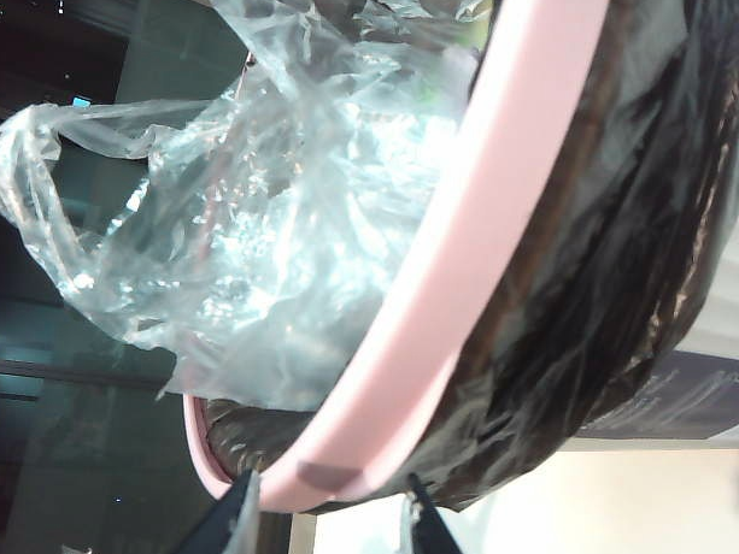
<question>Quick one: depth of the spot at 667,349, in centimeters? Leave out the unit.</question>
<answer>11.7</answer>
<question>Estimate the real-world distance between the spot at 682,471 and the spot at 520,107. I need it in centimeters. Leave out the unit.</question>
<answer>30.4</answer>
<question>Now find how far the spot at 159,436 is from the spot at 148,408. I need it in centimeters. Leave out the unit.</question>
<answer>13.2</answer>
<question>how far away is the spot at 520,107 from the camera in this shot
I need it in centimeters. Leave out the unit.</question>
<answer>7.6</answer>
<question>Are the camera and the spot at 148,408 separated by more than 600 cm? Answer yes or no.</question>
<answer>no</answer>
